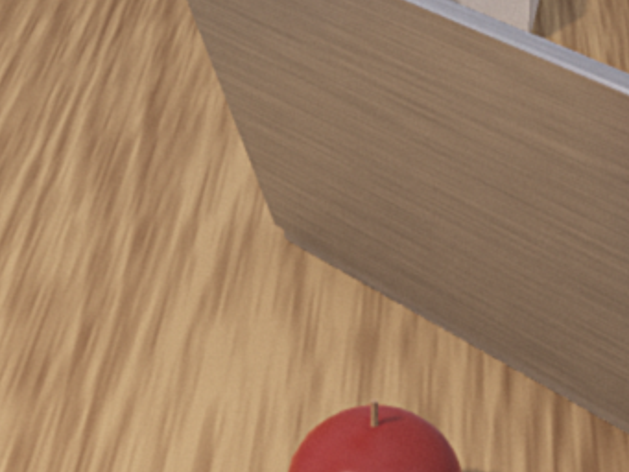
- Can you measure the surface at (279, 111) to the laptop at pixel (585, 222)? Use a full sentence.
- The 3D distance between the surface at (279, 111) and the laptop at pixel (585, 222) comes to 18.2 centimetres.
- What's the camera's distance to the laptop at pixel (585, 222)? Use a full sentence.
- In this image, the depth of the laptop at pixel (585, 222) is roughly 64.7 centimetres.
- what depth is the surface at (331, 50) at
Use a full sentence.
- The camera sees the surface at (331, 50) at a depth of 71.3 centimetres.
- Could you tell me how far apart the surface at (593, 253) and the surface at (615, 393) really are? Use a full sentence.
- The surface at (615, 393) lies at a distance from the surface at (593, 253) of about 8.1 centimetres.
- Is the gap between the camera and the surface at (615, 393) smaller than 100 centimetres?
- Yes
- Find the distance between the surface at (593, 253) and the camera. Use a full sentence.
- By my estimate, the surface at (593, 253) is 65.7 centimetres from the camera.
- How far apart, point to point, are the surface at (380, 67) and the surface at (283, 447)? Use a full sentence.
- The distance from the surface at (380, 67) to the surface at (283, 447) is 15.5 centimetres.
- How far is it from the surface at (331, 50) over to the surface at (522, 262)? Use a full sentence.
- The Euclidean distance from the surface at (331, 50) to the surface at (522, 262) measures 11.0 centimetres.
